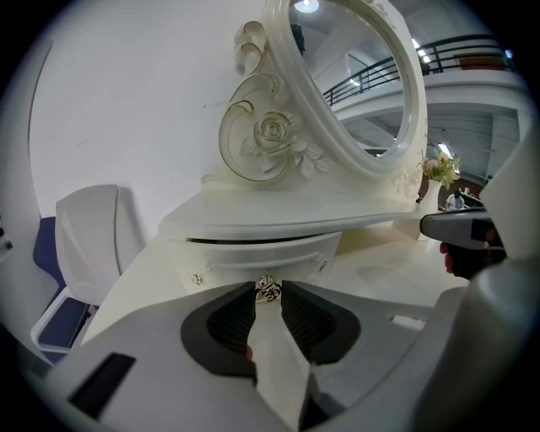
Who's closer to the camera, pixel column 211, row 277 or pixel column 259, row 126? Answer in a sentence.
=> It looks like pixel column 211, row 277 is nearer.
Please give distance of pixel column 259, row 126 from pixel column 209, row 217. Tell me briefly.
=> Somewhere around 0.155 m.
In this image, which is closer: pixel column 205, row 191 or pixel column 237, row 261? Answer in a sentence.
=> Pixel column 237, row 261 is in front.
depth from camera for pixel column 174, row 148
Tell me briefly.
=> 0.184 m.
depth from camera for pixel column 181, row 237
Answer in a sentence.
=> It's roughly 0.101 m from the lens.
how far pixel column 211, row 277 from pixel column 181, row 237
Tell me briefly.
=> approx 0.044 m
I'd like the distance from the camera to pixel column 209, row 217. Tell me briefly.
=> Looks like 0.107 m.
